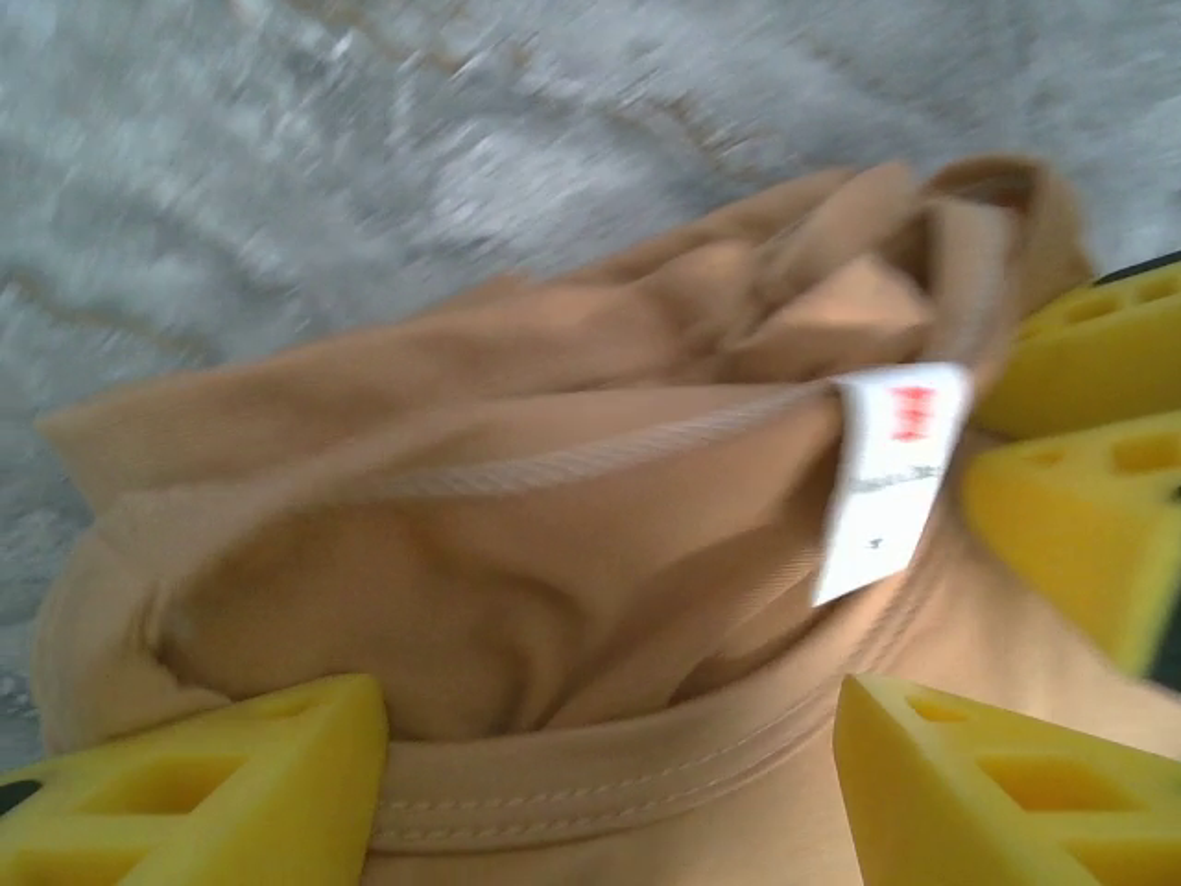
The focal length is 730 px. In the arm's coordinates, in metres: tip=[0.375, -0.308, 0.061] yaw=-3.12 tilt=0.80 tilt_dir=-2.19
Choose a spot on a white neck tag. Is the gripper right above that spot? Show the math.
White neck tag: at (888, 484)
Spot straight below the gripper: (573, 704)
Error right in the image ≈ 0.040 m
Error up in the image ≈ 0.030 m
Image right, in the arm's axes = (cos(yaw), sin(yaw)) = (cos(-3.12), sin(-3.12)) = (-1.000, -0.022)
Image up, in the arm's axes = (-sin(yaw), cos(yaw)) = (0.022, -1.000)
Move = error right * image right + error up * image up = 0.040 * (-1.000, -0.022) + 0.030 * (0.022, -1.000) = (-0.039, -0.031) m
Target = tip + move = (0.375, -0.308) + (-0.039, -0.031) = (0.336, -0.339) m
Distance to move = sqrt((-0.039)^2 + (-0.031)^2) = 0.050 m
Lined up (within 0.02 m)? 0.050 >= 0.02, so no
